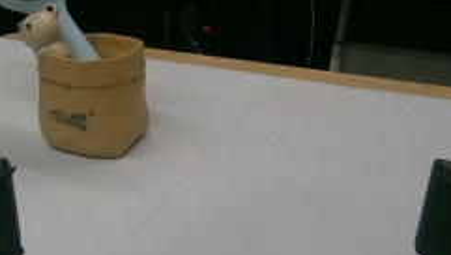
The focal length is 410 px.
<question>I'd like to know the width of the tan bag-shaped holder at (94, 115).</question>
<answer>3.1 inches.</answer>
